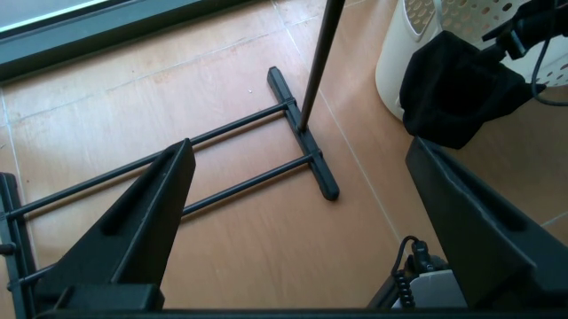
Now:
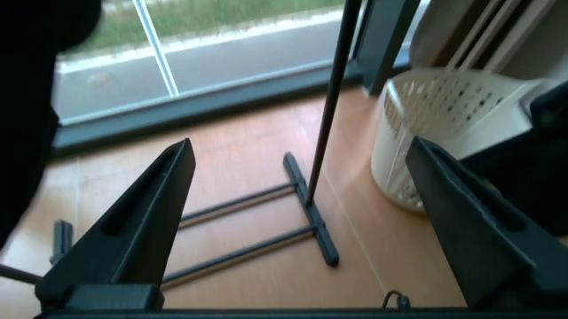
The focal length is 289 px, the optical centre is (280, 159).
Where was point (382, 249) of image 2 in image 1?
[390, 177]
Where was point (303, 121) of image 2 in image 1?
[289, 23]
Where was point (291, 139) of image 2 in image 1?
[276, 48]
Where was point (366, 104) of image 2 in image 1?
out of view
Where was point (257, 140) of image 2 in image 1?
[232, 51]
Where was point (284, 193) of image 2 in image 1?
[271, 118]
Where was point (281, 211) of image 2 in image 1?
[269, 140]
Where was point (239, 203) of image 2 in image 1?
[216, 134]
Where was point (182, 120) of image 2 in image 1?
[130, 30]
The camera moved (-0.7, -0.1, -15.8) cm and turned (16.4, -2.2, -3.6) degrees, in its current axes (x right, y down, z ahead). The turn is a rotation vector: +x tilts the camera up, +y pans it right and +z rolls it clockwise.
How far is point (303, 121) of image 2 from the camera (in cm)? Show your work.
Same point in image 1: (289, 23)
Lens distortion: small
With the camera's turn undone = (289, 23) rotated by (-16.4, 2.2, 3.6) degrees = (304, 115)
Parallax in y = 115 - 121 = -6 px, too small to triangulate
Depth ~ 100.4 cm
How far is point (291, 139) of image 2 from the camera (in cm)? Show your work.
Same point in image 1: (276, 48)
Lens distortion: small
With the camera's turn undone = (276, 48) rotated by (-16.4, 2.2, 3.6) degrees = (291, 136)
Parallax in y = 136 - 139 = -3 px, too small to triangulate
Depth ~ 96.4 cm
